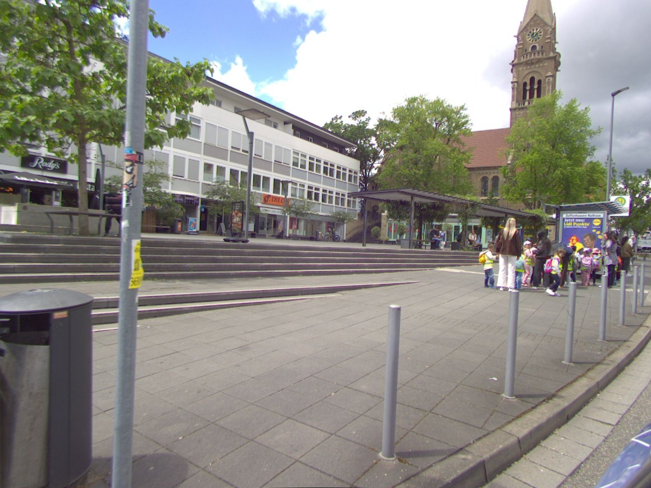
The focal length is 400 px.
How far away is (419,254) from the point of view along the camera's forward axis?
52.6ft

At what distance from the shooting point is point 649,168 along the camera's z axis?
869 inches

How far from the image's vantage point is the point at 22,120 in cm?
736

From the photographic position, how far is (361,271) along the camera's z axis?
40.5 feet

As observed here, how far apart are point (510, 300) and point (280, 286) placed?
4946 mm

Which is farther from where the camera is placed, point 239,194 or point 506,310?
point 239,194

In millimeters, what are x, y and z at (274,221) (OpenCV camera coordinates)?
(-5821, -2407, 45535)

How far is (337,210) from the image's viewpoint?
52.3 meters

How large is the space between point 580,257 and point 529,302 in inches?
188

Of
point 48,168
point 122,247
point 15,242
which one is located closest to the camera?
point 15,242

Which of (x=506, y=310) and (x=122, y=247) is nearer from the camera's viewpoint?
(x=506, y=310)

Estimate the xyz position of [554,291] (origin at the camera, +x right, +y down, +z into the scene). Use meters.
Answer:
(5.62, 1.13, 10.02)

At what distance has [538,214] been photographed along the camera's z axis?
27.9m

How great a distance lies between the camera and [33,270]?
7.06 meters

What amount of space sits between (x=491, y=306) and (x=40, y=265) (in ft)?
27.7

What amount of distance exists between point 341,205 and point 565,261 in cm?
4374

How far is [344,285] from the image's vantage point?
9.24 metres

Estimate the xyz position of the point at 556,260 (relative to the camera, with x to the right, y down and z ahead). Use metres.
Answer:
(5.69, 0.39, 10.05)

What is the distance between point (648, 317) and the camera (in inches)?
301

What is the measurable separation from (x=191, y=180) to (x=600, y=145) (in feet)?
147

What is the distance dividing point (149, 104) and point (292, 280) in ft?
24.9

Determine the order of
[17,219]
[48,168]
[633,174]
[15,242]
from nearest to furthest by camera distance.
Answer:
[15,242], [17,219], [633,174], [48,168]

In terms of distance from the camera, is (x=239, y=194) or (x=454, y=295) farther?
(x=239, y=194)
